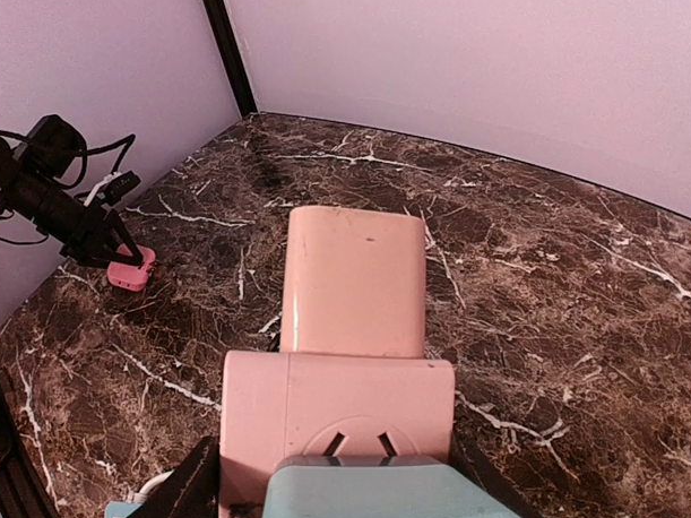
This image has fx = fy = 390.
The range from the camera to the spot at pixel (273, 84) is 29.5 inches.
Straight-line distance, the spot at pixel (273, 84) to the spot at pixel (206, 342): 22.9 inches.
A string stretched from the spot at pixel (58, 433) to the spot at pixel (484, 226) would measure 21.8 inches.
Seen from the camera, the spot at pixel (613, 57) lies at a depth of 14.2 inches.
